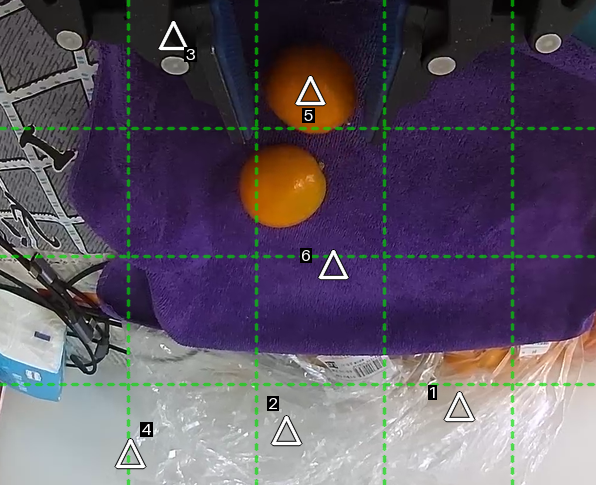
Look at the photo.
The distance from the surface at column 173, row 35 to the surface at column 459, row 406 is fourteen inches.
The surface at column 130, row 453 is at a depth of ten inches.
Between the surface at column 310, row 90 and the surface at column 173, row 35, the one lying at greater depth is the surface at column 310, row 90.
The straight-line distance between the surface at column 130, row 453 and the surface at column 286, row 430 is six inches.
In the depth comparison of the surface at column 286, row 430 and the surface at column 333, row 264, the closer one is the surface at column 333, row 264.
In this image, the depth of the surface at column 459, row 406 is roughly twelve inches.
